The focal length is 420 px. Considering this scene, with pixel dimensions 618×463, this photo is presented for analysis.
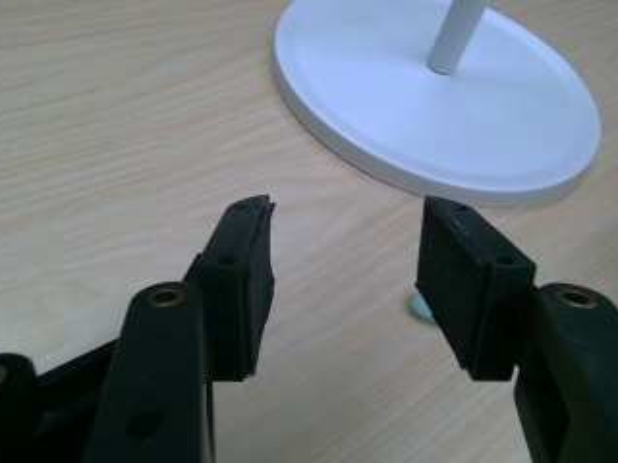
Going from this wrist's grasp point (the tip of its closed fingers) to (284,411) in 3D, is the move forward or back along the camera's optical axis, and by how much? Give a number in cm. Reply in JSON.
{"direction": "forward", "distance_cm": 3.1}

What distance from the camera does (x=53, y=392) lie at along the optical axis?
0.218ft

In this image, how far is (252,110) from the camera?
0.226 meters

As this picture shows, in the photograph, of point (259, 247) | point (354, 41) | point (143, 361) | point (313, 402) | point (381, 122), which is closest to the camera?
point (143, 361)

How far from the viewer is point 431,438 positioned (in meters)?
0.144

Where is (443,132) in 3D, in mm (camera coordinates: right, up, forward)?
(73, 54, 226)

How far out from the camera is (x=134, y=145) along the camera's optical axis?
0.199 meters

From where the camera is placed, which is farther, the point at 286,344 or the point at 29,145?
the point at 29,145

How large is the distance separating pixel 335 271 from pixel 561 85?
0.716ft

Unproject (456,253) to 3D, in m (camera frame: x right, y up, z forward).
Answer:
(0.032, -0.005, 0.089)

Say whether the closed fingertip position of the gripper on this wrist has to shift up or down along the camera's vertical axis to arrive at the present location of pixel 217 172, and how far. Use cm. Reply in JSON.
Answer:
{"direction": "up", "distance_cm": 3.0}

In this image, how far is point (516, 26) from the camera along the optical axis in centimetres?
31.0

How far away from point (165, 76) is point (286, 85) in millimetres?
67

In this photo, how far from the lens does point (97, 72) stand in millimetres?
223

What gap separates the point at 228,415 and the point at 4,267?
0.324ft

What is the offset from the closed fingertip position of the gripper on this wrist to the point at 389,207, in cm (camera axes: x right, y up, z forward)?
(2.6, 1.4, 9.1)

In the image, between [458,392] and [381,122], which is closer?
[458,392]

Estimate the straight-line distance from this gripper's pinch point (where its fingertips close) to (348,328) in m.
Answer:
0.063

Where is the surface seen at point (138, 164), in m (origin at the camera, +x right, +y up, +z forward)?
(-0.078, 0.030, 0.192)

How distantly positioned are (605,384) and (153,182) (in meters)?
0.177

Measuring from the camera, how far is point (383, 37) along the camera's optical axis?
27.0 cm

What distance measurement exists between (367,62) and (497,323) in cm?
20.8

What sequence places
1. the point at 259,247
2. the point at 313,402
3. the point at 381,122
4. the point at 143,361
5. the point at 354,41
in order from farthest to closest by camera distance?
the point at 354,41, the point at 381,122, the point at 313,402, the point at 259,247, the point at 143,361

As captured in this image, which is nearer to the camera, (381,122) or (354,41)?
(381,122)

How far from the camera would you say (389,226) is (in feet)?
0.640

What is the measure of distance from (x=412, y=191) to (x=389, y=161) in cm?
2.0

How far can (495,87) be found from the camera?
0.853 feet
